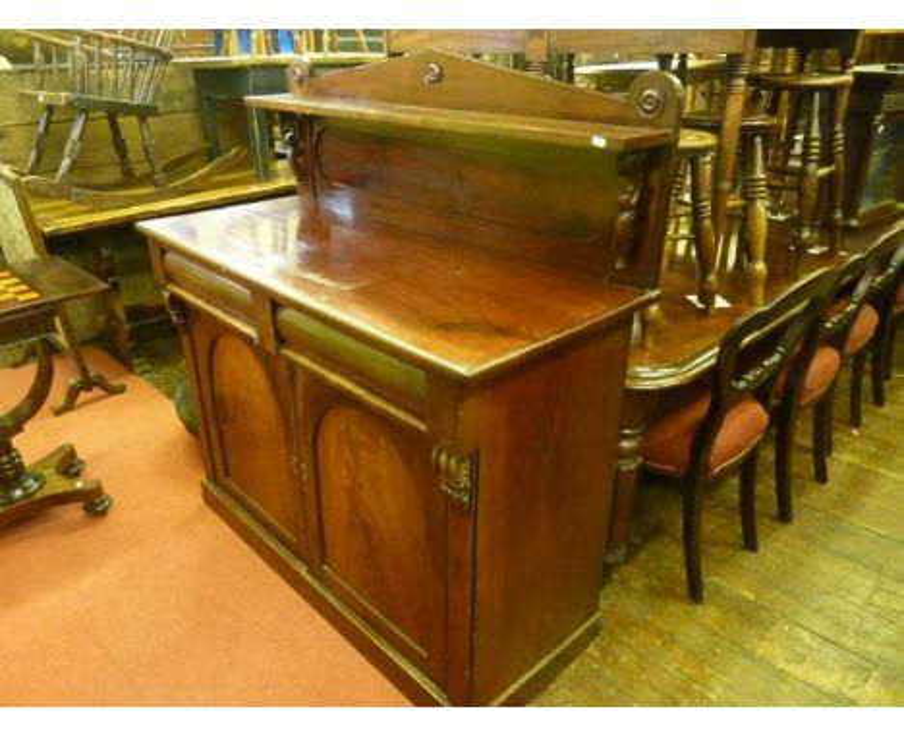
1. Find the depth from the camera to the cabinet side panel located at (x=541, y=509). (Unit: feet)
~7.2 ft
